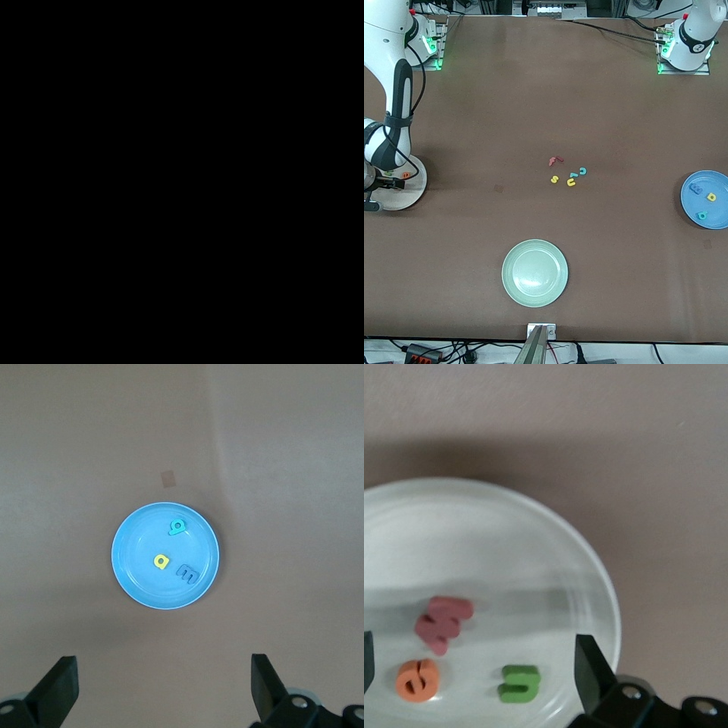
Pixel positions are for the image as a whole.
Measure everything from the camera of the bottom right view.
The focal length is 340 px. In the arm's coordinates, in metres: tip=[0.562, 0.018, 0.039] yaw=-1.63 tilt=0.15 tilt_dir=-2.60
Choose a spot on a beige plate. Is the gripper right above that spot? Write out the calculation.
Beige plate: at (391, 534)
Where the gripper would land: (475, 604)
Gap right in the image ≈ -0.043 m
Gap up in the image ≈ 0.045 m
Image right, in the arm's axes = (cos(yaw), sin(yaw)) = (cos(-1.63), sin(-1.63)) = (-0.059, -0.998)
Image up, in the arm's axes = (-sin(yaw), cos(yaw)) = (0.998, -0.059)
Move = gap right × image right + gap up × image up = -0.043 × (-0.059, -0.998) + 0.045 × (0.998, -0.059) = (0.047, 0.040) m
Target = tip + move = (0.562, 0.018) + (0.047, 0.040) = (0.609, 0.058) m
Distance to move = √(0.047² + 0.040²) = 0.062 m
Lined up (within 0.02 m)? 0.062 ≥ 0.02, so no
